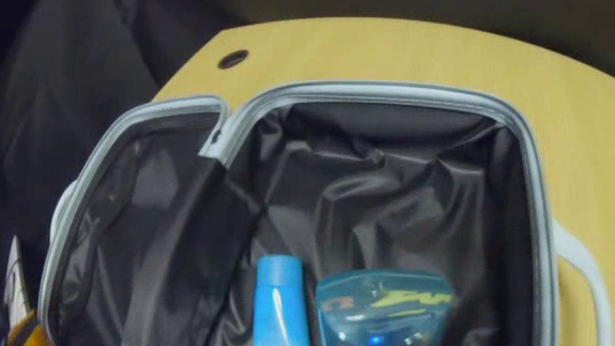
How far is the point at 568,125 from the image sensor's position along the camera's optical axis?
0.34 meters

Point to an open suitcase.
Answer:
[536,269]

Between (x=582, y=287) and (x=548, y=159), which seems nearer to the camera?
(x=582, y=287)

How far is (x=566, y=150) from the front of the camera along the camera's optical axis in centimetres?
31.8

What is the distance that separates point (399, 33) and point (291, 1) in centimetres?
28.7

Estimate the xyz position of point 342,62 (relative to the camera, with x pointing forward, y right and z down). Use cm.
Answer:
(49.4, 4.4, -18.6)

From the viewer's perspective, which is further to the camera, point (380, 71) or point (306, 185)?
point (380, 71)

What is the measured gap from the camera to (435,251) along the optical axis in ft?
0.81

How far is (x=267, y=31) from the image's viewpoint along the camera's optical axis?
63.2 centimetres

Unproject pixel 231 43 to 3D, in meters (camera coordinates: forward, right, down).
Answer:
(0.639, -0.154, -0.294)

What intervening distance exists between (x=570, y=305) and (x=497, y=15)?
588 millimetres

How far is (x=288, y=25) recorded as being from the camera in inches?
24.81

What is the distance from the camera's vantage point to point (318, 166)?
0.30 metres

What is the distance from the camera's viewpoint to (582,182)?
28.8 cm

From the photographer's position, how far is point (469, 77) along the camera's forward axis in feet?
1.39

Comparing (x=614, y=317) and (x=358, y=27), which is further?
(x=358, y=27)

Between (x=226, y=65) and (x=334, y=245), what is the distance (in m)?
0.46

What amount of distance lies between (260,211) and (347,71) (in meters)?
0.29
